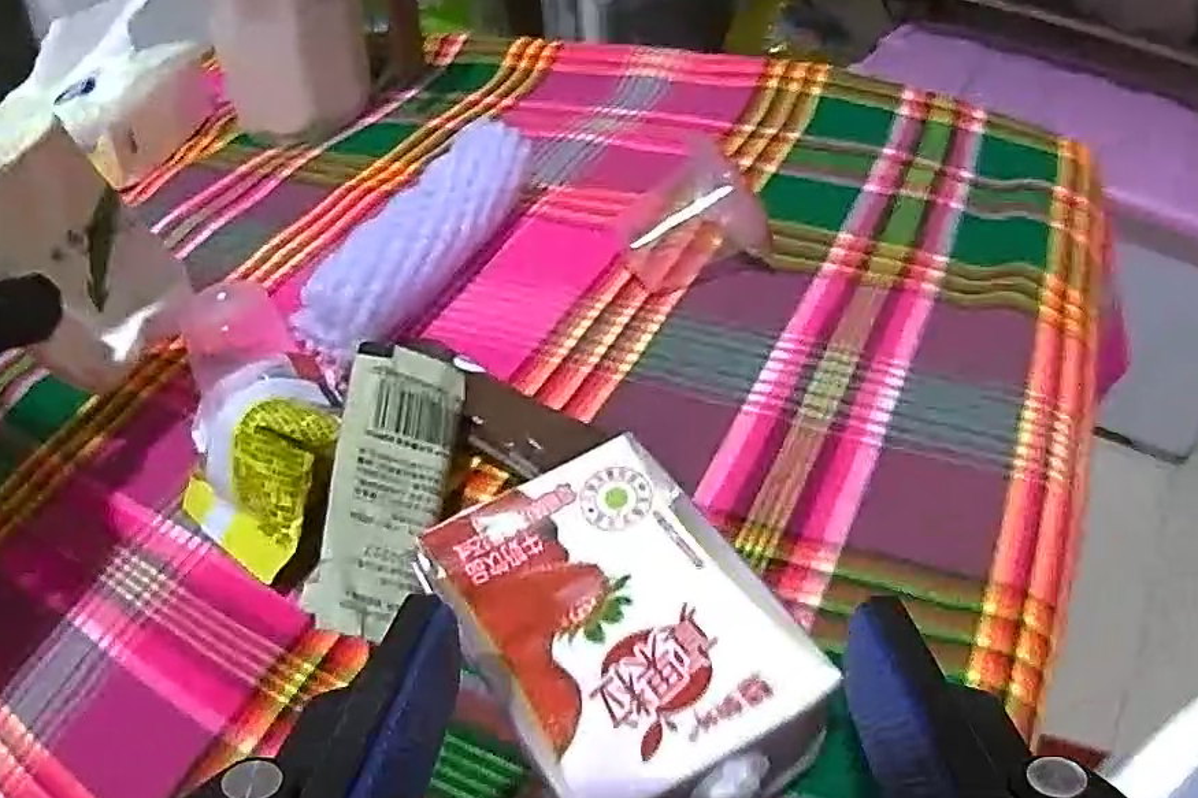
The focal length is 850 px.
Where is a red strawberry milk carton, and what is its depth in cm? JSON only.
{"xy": [640, 650], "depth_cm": 13.9}
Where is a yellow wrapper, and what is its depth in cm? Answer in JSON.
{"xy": [270, 466], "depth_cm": 19.1}
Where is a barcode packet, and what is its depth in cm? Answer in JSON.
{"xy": [393, 486], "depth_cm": 19.4}
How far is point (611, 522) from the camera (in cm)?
16.0
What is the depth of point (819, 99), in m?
0.363
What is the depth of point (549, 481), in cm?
17.0
